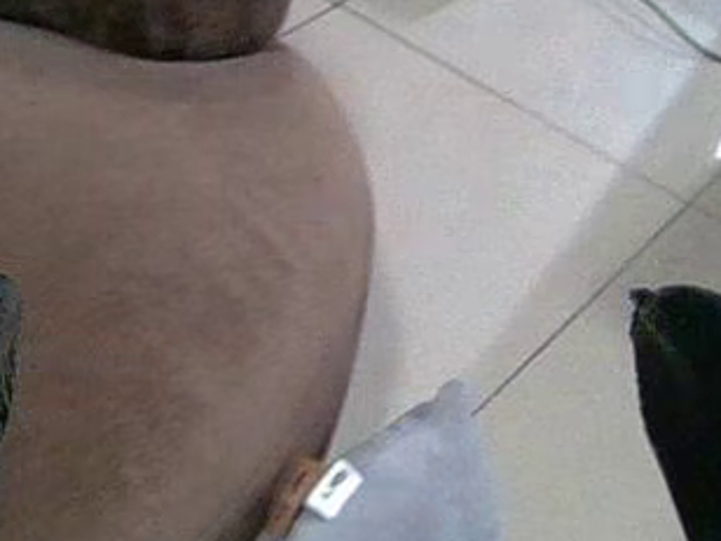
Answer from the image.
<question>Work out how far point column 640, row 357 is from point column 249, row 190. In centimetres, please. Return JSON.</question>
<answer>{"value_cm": 47.6}</answer>
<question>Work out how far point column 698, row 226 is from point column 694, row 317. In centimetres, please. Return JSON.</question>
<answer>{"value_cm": 109.5}</answer>
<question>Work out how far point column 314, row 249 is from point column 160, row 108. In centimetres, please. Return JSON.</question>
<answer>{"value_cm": 14.8}</answer>
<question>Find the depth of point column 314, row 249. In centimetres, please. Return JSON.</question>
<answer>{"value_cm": 56.5}</answer>
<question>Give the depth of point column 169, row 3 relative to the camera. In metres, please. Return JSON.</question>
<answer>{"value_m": 0.633}</answer>
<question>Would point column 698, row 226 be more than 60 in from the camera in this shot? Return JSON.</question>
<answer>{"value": false}</answer>
